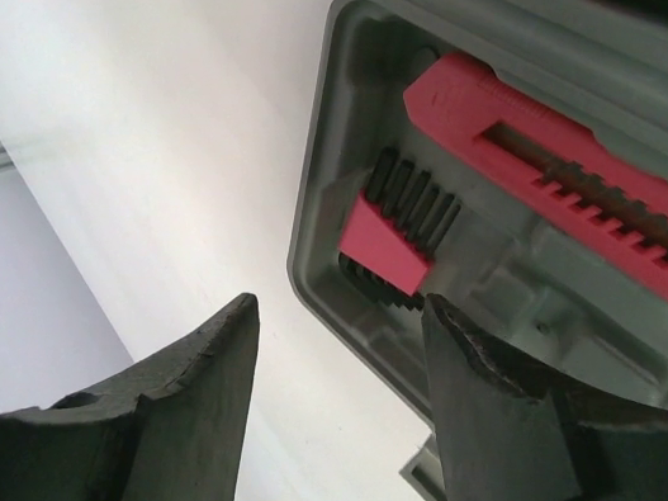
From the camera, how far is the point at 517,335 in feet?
0.465

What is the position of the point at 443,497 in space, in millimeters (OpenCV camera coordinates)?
(37, 83, 166)

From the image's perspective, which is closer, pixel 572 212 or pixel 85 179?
pixel 572 212

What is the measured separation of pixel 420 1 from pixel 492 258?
0.241 ft

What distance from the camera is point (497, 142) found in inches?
4.85

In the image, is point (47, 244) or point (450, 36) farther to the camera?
point (47, 244)

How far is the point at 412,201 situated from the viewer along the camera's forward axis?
0.157 metres

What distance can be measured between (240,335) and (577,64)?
0.304 ft

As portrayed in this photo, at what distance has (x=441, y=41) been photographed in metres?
0.129

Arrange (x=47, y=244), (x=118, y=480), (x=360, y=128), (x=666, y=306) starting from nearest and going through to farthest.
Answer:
(x=118, y=480) → (x=666, y=306) → (x=360, y=128) → (x=47, y=244)

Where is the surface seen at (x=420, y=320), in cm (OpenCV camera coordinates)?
(3.1, 2.5, 18.0)

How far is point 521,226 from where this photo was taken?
5.07 inches

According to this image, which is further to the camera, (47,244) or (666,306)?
(47,244)

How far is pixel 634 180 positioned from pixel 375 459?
8.03 inches

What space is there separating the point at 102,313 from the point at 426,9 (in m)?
0.634

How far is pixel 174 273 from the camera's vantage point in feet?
1.205

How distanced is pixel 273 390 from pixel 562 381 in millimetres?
257

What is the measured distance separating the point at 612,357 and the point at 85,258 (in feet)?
1.848

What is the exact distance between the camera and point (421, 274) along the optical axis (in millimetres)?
165

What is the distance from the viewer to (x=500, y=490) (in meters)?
0.077

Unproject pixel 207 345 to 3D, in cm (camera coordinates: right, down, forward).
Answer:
(-2.6, 1.9, 10.1)

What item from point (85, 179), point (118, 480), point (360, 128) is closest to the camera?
point (118, 480)

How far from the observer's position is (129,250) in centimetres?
42.8
